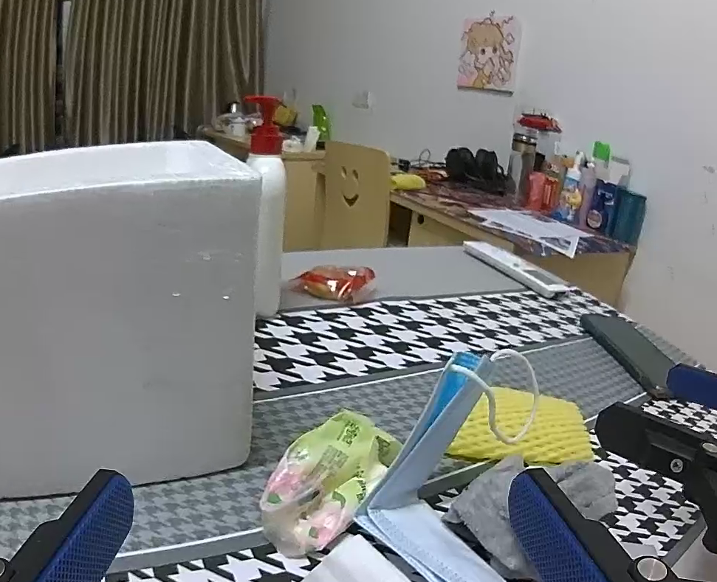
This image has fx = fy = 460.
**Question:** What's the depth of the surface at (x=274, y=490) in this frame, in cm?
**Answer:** approx. 19.4 cm

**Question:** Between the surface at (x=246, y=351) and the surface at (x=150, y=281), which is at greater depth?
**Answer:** the surface at (x=246, y=351)

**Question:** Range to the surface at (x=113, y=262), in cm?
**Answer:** approx. 16.3 cm

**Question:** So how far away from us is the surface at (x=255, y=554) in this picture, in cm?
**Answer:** approx. 18.7 cm

